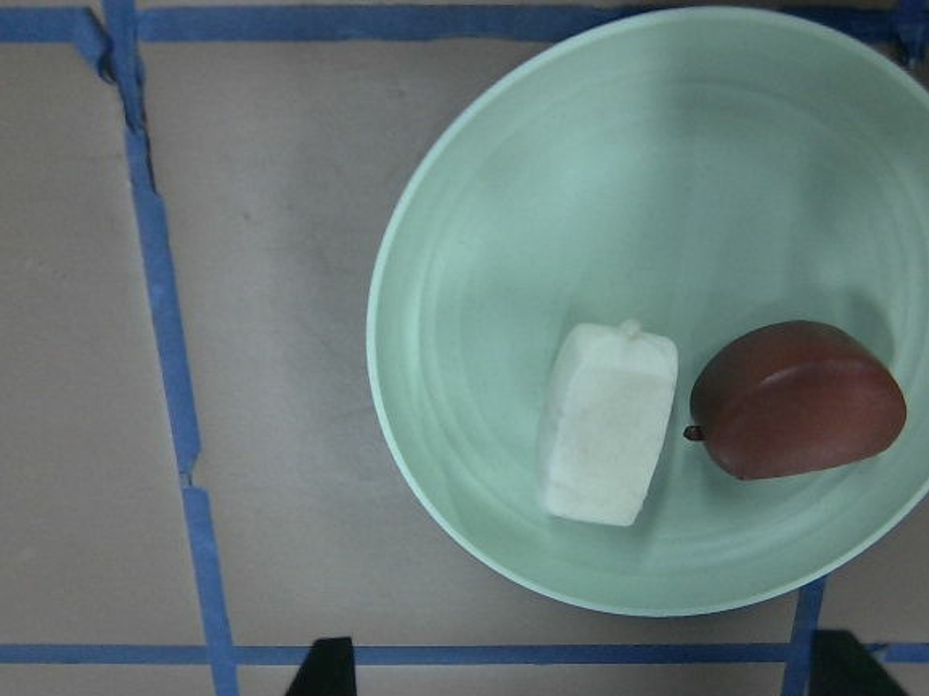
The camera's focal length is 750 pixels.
<question>After exchanging the two side halves of this picture, would the left half contain the white bun at 609,421?
a) yes b) no</question>
<answer>a</answer>
<question>Would denying that the brown bun at 799,401 is to the left of the white bun at 609,421 be a mistake?
a) yes b) no</question>
<answer>b</answer>
<question>Gust hitting the brown bun at 799,401 on its outward-facing side: would it move left or right in the photo?
a) left b) right</question>
<answer>a</answer>
